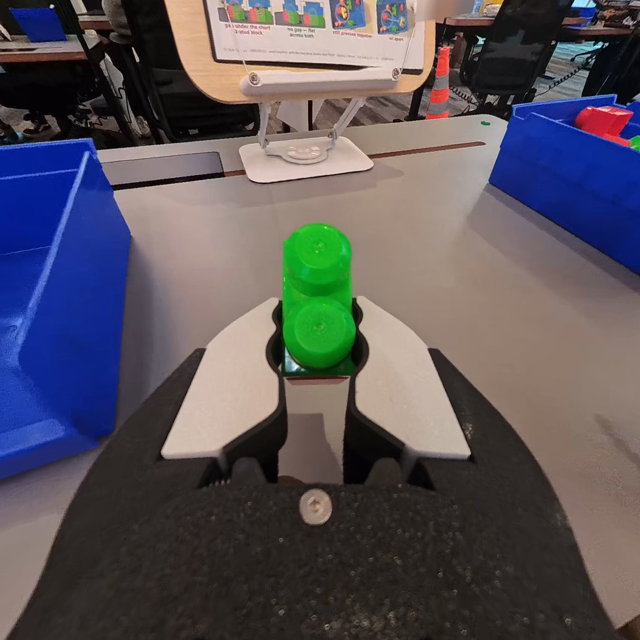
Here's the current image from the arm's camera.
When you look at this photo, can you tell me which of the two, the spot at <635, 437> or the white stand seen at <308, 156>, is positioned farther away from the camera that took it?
It would be the white stand seen at <308, 156>.
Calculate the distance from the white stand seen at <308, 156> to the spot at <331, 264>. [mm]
Best guess: 468 mm.
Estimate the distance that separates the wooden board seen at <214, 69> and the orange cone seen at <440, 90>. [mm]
roughly 1817 mm
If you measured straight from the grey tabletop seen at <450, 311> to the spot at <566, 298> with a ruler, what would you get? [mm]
Roughly 132 mm in a straight line.
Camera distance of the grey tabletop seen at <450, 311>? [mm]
It's about 274 mm away.
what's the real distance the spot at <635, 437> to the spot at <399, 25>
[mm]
Best guess: 520 mm.
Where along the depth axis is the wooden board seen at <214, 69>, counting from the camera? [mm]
Close to 318 mm.
